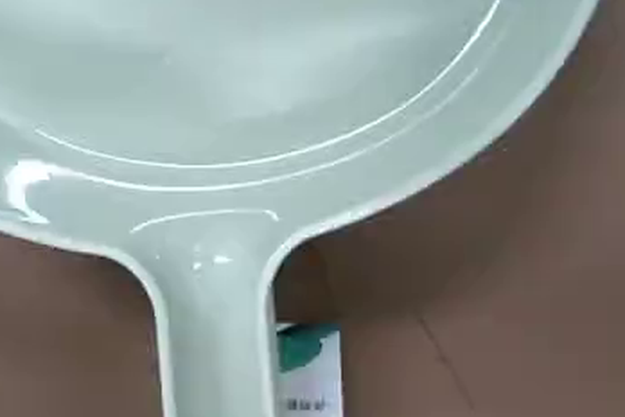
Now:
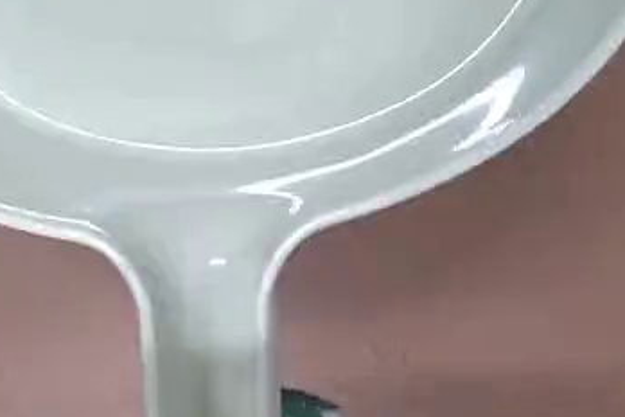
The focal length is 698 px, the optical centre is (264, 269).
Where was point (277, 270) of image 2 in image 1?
moved
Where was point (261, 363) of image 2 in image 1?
moved
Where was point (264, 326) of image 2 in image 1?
moved
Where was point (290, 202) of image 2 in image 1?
moved
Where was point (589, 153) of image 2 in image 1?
out of view
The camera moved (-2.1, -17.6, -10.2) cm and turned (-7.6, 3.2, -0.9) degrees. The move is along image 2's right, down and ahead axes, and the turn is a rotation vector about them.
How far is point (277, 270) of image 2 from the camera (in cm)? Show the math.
Same point in image 1: it moved, so can't triangulate
Estimated depth ≈ 14.7 cm
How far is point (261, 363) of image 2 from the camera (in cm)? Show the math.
Same point in image 1: it moved, so can't triangulate
Estimated depth ≈ 14.6 cm
